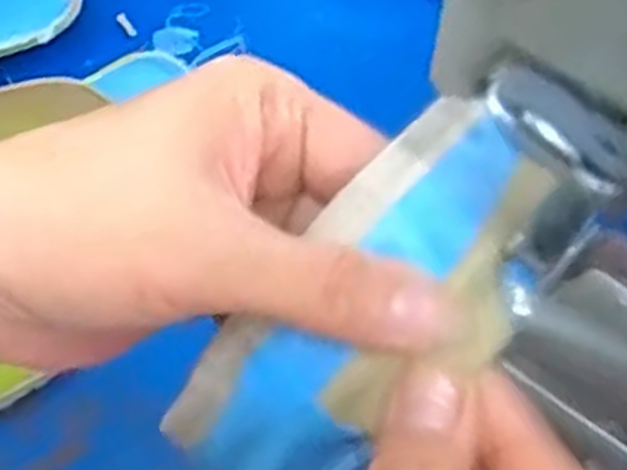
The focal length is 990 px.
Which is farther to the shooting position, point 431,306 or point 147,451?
point 147,451

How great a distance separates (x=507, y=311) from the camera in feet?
0.828

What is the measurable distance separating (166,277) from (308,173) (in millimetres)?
54

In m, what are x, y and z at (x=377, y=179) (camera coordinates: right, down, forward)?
(0.016, -0.014, 0.253)

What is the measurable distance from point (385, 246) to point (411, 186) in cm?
1.7

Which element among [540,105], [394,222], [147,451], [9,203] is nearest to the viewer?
[540,105]

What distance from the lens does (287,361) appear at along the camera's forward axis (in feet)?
0.839

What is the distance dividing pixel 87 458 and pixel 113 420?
2.3 centimetres

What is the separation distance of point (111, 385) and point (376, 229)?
0.303m

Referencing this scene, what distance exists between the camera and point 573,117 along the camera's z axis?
192 millimetres

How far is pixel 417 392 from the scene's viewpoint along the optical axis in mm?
239

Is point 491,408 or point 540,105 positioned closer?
point 540,105

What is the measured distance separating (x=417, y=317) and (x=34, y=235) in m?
0.091

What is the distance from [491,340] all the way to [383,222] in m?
0.039

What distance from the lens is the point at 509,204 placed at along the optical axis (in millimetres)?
271

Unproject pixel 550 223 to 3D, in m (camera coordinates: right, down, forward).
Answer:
(0.060, -0.003, 0.260)

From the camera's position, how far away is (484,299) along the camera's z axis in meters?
0.250

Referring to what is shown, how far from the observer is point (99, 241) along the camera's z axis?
218 mm

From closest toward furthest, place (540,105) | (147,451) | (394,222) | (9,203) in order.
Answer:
(540,105) < (9,203) < (394,222) < (147,451)

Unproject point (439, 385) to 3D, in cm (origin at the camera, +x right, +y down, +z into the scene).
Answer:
(3.0, 3.6, 23.9)

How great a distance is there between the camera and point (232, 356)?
261mm

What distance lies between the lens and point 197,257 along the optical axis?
0.223 m

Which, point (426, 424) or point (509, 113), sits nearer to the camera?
point (509, 113)
